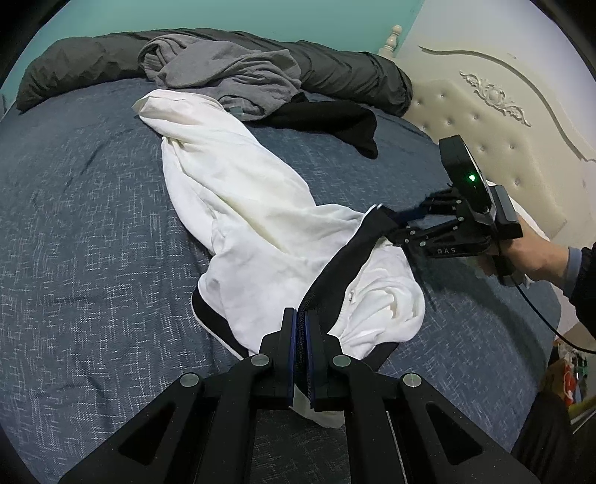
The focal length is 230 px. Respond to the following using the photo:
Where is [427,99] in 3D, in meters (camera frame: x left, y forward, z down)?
(-0.564, 0.699, -0.675)

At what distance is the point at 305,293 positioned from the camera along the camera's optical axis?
15.7cm

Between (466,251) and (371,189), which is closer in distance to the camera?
(466,251)

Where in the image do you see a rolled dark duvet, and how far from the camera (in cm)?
[354,75], 68.8 cm

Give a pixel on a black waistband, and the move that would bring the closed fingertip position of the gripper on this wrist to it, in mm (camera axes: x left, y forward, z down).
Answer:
(346,261), offset (-39, 44, -30)

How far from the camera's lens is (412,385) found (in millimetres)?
61

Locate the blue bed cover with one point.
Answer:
(75,223)

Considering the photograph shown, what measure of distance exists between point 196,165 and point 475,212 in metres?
0.290

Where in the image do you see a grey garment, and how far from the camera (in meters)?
[224,71], 0.362 meters

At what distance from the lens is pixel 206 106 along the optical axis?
0.277 metres

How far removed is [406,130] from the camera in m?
0.749

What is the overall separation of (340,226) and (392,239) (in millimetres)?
65

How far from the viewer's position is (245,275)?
14.7cm

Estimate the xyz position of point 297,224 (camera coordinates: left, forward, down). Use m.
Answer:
(0.000, 0.185, -0.025)

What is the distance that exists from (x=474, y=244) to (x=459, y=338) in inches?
4.40

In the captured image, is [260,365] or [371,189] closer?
[260,365]

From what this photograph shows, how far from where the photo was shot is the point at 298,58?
60.7 cm

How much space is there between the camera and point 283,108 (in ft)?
1.214

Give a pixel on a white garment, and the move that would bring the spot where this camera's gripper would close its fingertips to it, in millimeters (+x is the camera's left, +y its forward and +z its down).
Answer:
(242, 209), offset (44, 46, -72)

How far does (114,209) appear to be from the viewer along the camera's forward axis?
0.167 m

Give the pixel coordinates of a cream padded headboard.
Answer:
(503,123)

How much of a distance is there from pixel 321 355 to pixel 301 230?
0.391 feet
